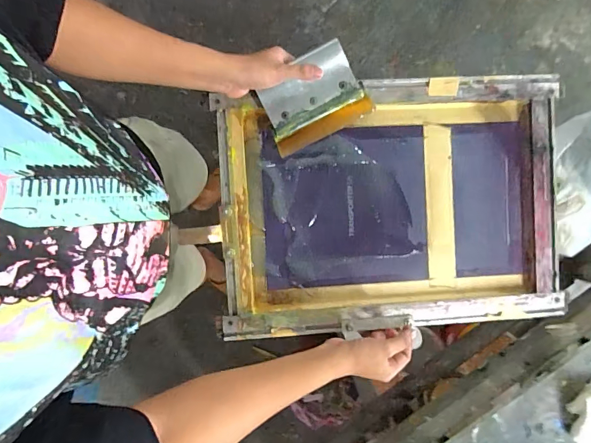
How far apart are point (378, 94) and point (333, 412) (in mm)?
1048

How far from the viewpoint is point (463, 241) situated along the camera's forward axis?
2.219 ft

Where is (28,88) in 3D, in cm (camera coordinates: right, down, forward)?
(-19.6, -9.7, 27.9)

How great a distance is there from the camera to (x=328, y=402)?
1.275 metres

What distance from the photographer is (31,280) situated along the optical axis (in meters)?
0.272

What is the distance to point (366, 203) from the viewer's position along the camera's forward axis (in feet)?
2.123

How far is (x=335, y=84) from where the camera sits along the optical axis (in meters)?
0.570

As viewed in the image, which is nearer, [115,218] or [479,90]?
[115,218]

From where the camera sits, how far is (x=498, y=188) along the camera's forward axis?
2.192 ft

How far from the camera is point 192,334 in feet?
5.109

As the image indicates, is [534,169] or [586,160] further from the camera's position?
[586,160]

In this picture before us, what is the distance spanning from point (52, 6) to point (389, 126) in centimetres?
48.6

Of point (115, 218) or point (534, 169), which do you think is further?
point (534, 169)

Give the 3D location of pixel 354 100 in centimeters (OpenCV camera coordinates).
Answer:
(8.8, -18.2, 57.8)

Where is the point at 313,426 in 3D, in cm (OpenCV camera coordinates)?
(5.9, 66.2, 125.8)

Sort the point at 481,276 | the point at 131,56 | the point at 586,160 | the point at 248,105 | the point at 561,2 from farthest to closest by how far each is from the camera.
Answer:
the point at 561,2 → the point at 586,160 → the point at 481,276 → the point at 248,105 → the point at 131,56

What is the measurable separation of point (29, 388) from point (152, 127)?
1.741 ft

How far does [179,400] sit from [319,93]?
0.446m

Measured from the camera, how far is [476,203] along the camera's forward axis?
67.6cm

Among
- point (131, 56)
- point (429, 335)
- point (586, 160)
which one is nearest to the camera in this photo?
point (131, 56)

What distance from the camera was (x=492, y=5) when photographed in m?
1.410

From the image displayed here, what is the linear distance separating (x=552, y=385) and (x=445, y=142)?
0.433 meters

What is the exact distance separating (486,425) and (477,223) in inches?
13.16
